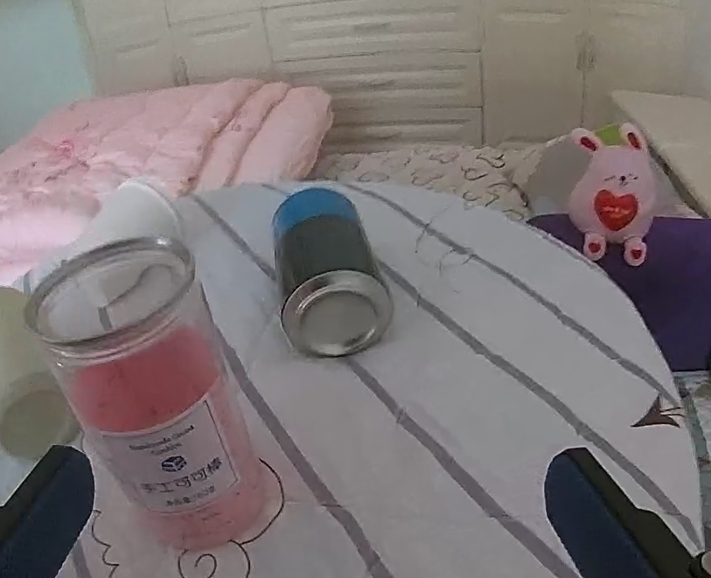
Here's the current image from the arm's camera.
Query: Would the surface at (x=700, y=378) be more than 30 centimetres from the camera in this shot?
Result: yes
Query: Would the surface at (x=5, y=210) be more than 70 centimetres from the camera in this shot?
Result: yes
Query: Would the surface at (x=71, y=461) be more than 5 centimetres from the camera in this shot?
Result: yes
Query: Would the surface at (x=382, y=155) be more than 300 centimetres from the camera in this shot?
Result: no
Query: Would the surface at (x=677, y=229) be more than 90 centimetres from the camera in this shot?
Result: no
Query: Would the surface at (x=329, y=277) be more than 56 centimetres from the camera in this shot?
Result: no
